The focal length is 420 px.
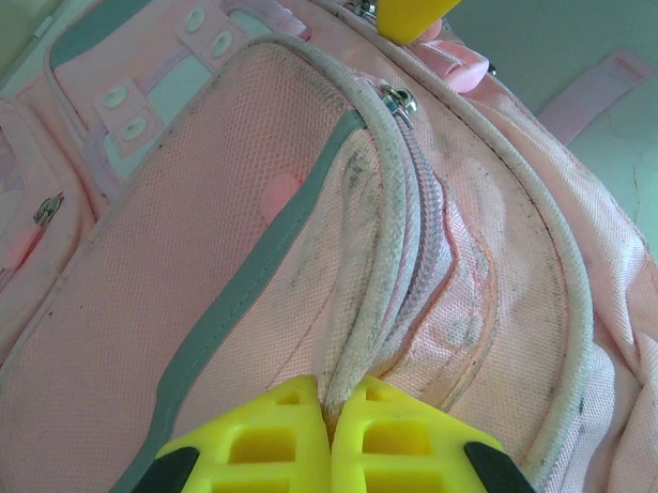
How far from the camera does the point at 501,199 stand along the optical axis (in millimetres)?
127

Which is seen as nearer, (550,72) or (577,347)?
(577,347)

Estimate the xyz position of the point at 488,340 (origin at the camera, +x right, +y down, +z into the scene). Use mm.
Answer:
(42, 25, 111)

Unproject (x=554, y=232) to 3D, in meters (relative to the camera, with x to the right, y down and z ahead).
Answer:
(0.066, -0.004, 0.122)

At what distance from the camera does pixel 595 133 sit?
257mm

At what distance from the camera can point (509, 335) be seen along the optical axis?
0.11m

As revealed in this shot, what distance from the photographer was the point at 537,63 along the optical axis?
278 mm

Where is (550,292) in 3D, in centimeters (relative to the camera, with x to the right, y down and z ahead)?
(6.2, 1.3, 11.7)

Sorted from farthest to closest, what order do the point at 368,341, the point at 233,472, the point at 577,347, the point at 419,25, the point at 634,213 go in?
the point at 634,213 → the point at 419,25 → the point at 577,347 → the point at 368,341 → the point at 233,472

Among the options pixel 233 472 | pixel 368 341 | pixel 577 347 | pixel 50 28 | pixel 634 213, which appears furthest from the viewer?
pixel 50 28

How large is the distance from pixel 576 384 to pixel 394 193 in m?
0.07

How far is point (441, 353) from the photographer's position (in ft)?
0.34

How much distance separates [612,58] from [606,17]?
0.03 metres

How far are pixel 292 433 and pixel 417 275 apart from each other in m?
0.05

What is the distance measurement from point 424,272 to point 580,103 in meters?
0.23

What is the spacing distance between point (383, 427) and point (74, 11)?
1.568 ft

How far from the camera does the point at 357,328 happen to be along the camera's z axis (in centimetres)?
8.7

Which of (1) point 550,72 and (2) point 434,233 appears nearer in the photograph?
(2) point 434,233

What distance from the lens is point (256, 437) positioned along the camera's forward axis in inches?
2.83

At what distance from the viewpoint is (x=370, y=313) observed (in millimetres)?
87

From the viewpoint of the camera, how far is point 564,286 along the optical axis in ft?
0.38

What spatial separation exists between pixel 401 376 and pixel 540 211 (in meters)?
0.07

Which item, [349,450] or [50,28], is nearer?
[349,450]
